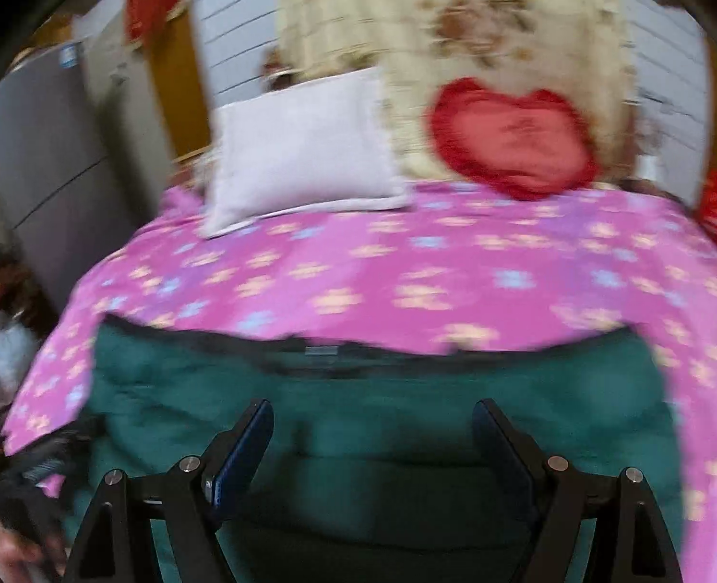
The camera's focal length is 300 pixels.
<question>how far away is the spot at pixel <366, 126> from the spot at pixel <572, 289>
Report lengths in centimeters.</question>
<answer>49.7</answer>
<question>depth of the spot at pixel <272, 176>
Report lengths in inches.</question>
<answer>21.3</answer>
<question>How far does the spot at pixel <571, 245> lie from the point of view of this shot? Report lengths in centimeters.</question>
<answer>36.3</answer>
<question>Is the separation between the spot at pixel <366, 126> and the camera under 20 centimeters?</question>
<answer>No</answer>
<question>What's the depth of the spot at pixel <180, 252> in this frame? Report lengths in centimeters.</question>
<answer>52.9</answer>
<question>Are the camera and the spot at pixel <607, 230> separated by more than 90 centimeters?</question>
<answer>No</answer>
